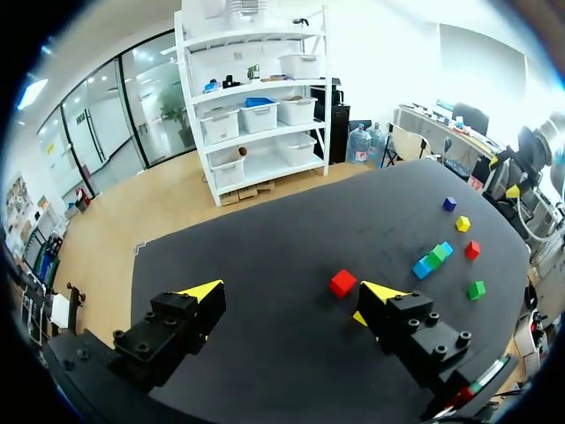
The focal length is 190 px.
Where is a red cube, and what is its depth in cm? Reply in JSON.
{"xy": [342, 283], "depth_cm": 26.7}
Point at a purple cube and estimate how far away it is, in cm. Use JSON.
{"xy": [450, 203], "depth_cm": 39.5}
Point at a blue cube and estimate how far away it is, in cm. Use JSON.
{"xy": [420, 268], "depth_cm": 27.7}
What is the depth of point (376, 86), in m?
1.882
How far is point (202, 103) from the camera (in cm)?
129.6
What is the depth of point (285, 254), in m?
0.346
